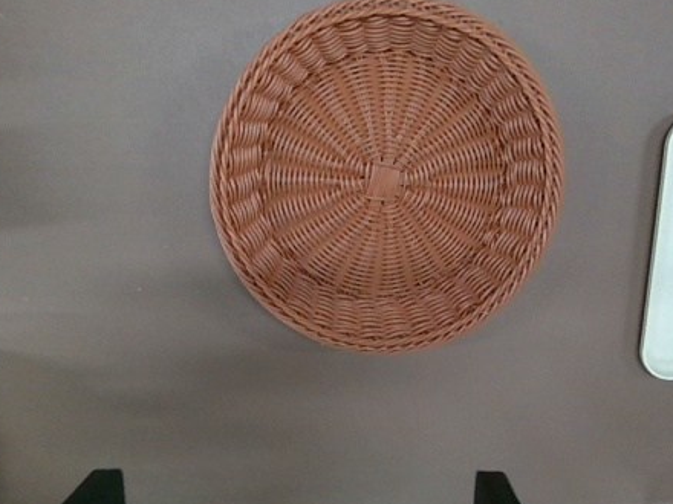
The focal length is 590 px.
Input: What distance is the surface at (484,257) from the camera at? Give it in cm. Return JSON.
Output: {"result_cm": 53.9}
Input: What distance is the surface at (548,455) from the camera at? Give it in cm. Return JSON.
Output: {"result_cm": 60.7}
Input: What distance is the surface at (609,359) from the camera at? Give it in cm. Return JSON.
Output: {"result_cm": 59.1}
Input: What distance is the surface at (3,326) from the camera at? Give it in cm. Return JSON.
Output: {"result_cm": 55.4}
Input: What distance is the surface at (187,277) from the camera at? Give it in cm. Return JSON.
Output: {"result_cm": 55.5}
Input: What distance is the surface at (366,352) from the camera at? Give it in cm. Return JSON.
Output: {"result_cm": 52.0}
